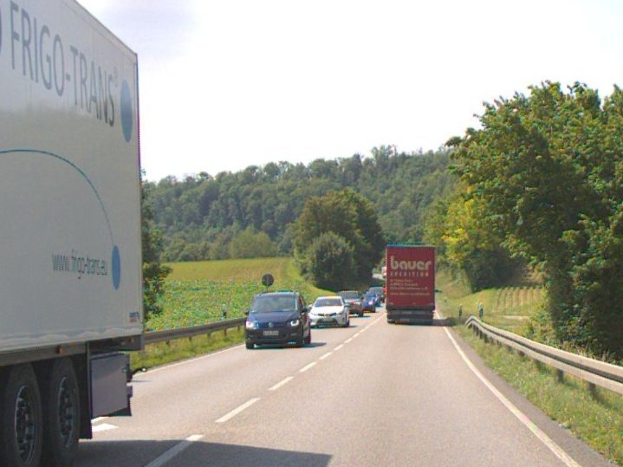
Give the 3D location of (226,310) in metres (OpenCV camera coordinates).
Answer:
(-3.12, 2.72, 51.66)

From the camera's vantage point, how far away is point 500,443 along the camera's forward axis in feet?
48.6

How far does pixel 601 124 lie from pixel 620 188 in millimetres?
5792

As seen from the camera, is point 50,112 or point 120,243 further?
point 120,243

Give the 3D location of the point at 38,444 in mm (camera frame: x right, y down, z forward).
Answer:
(-2237, 1655, 11582)

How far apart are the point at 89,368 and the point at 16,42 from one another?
3501mm

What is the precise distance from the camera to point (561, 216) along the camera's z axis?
45559 mm

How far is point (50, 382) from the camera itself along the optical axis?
39.0 feet

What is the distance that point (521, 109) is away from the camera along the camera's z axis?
4954 cm

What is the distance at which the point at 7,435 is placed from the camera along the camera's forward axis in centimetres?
1055

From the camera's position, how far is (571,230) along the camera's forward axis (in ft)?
140

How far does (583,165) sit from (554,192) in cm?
390

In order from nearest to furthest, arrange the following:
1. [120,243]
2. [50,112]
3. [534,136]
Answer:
[50,112]
[120,243]
[534,136]

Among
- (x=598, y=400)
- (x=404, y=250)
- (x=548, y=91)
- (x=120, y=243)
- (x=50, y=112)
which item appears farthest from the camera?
(x=404, y=250)

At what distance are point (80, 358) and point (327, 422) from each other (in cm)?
510

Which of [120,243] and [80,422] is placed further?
[120,243]

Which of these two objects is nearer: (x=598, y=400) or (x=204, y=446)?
(x=204, y=446)

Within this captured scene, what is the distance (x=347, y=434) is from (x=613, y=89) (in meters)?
33.3

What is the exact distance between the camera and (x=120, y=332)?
14.0 metres

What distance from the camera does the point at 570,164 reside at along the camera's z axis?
44.3 meters

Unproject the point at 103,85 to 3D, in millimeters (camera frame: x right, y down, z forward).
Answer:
(-1995, -1362, 13731)

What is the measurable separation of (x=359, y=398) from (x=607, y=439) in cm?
698

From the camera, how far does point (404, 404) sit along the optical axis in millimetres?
19899
